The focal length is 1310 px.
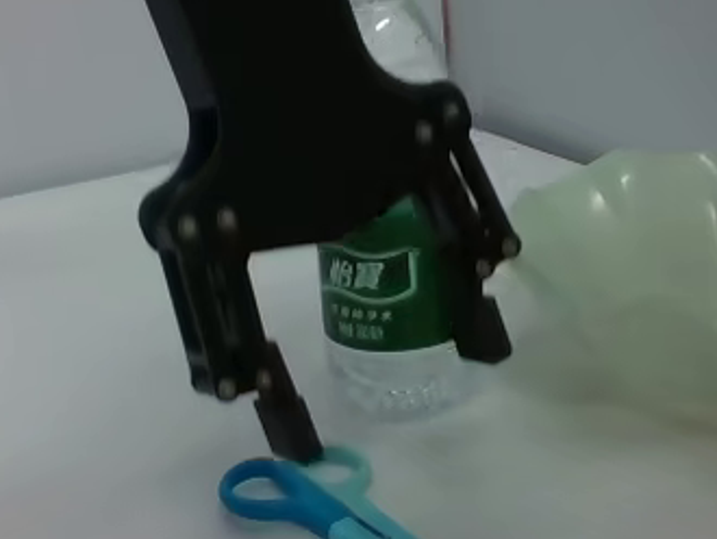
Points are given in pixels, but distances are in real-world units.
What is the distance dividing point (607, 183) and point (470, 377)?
4.43 inches

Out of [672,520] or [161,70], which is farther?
[161,70]

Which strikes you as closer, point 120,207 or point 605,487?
point 605,487

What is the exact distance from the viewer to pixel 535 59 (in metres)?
0.842

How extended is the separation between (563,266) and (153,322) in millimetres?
198

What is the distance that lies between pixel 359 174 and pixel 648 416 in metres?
0.196

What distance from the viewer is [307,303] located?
61.8 cm

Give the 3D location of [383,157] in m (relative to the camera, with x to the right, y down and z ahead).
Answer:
(0.006, -0.029, 0.334)

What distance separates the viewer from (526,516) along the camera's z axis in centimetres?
42.1

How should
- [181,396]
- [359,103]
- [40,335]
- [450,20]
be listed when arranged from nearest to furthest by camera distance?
[359,103], [181,396], [40,335], [450,20]

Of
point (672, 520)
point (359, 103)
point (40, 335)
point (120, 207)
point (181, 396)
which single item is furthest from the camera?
point (120, 207)

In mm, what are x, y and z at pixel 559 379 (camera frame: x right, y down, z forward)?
(79, 43, 516)

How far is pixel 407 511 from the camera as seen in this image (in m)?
0.431

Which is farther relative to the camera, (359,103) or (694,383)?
(694,383)

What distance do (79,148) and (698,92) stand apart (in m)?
0.396

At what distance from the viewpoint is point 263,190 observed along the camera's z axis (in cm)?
32.4

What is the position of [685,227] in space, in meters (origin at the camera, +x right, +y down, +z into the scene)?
(0.142, -0.018, 0.569)

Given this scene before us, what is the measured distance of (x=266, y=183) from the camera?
32.4 centimetres

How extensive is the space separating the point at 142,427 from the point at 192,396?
2.9 cm

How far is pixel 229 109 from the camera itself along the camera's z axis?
31.6cm

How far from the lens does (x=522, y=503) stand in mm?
430

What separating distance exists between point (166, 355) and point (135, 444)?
0.082 meters

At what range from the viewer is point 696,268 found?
1.859 feet
